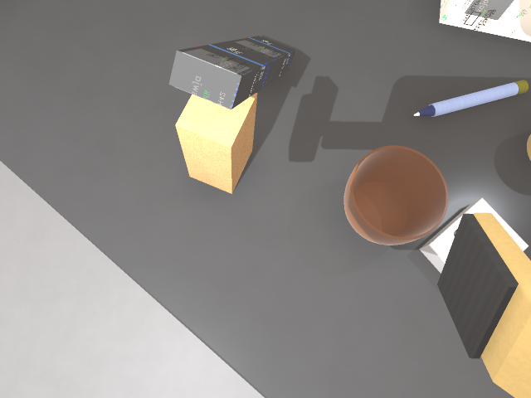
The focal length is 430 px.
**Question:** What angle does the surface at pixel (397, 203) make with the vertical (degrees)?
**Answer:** 90°.

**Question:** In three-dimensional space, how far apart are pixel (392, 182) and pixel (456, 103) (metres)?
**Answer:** 0.129 metres.

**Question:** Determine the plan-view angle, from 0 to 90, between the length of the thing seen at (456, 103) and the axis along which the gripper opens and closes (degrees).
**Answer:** 19°.

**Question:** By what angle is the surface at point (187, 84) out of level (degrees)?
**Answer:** 44°.

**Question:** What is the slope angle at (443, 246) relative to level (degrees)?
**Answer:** 0°.

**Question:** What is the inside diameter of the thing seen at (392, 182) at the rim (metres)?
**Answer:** 0.088 metres.

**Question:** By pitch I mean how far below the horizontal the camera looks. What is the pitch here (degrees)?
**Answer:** 72°.

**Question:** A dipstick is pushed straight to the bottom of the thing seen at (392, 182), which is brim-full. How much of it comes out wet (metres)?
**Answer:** 0.062 metres.

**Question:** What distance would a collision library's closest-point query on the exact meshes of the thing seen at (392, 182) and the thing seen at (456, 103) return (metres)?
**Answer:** 0.085 metres.

